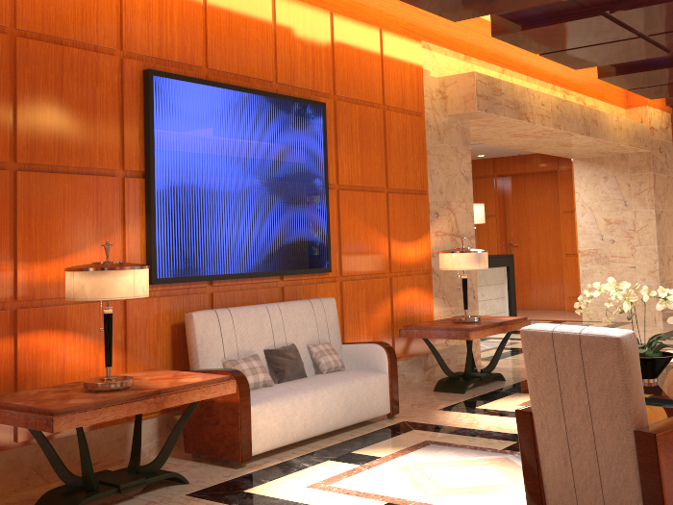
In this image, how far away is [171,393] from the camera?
4.68 meters

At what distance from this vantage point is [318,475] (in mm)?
5160

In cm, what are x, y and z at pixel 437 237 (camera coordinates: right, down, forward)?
(106, -17, 894)

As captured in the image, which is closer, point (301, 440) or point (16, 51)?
point (16, 51)

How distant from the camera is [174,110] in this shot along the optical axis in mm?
5834

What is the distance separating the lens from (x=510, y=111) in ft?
31.7

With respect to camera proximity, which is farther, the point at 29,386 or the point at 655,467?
the point at 29,386

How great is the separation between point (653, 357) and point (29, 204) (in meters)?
3.76

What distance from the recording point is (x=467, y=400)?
7461 millimetres

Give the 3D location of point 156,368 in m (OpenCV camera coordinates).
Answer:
(-1.20, 0.77, 5.74)

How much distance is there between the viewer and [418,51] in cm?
866

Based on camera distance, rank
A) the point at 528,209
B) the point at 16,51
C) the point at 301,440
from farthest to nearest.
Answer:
the point at 528,209
the point at 301,440
the point at 16,51

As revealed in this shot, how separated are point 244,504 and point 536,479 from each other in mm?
1562

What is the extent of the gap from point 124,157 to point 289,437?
6.99 feet

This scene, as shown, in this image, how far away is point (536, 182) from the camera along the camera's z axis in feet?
55.4

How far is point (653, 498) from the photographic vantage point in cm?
348

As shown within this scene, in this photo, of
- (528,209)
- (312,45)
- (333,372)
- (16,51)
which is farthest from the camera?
(528,209)

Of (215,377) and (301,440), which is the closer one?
(215,377)

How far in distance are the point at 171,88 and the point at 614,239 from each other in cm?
1034

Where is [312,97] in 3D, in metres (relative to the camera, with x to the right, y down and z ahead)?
(-0.20, -1.32, 7.20)

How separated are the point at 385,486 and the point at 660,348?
1.78 metres

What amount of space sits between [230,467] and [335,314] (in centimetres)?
185

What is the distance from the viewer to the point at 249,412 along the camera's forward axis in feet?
17.7
